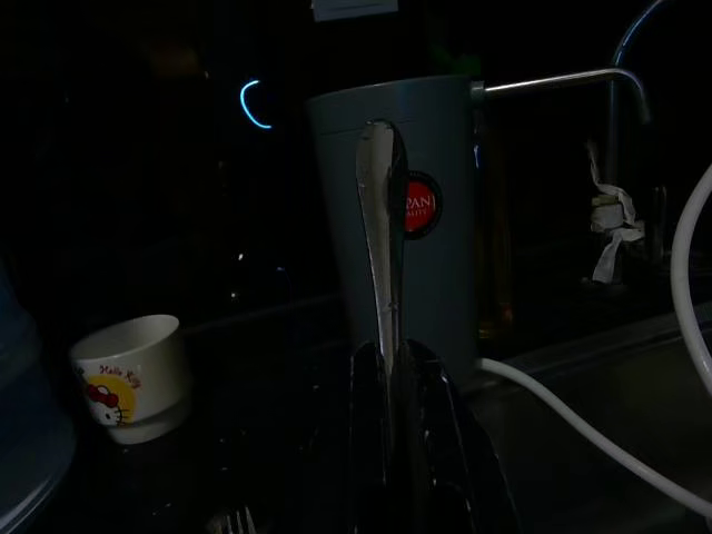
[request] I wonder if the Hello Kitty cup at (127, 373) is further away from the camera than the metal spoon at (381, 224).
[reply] yes
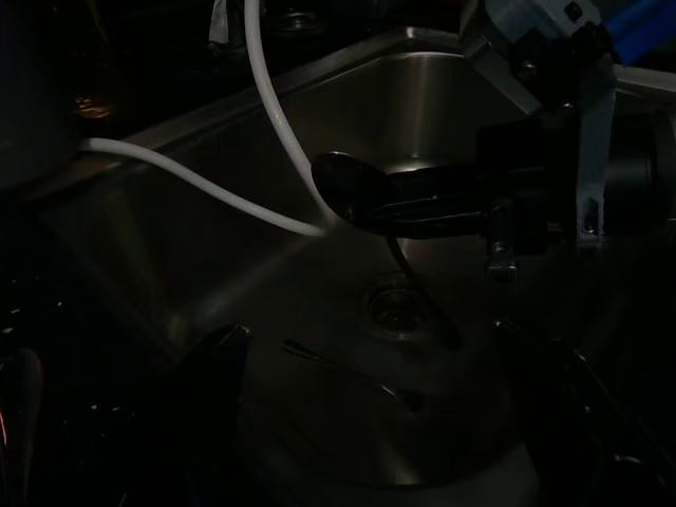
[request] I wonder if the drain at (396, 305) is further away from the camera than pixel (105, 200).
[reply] yes
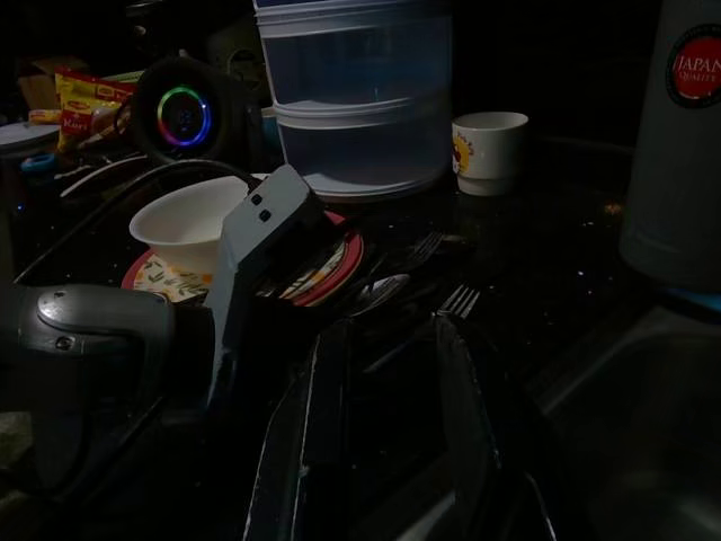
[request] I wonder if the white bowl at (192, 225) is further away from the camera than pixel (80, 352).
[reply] yes
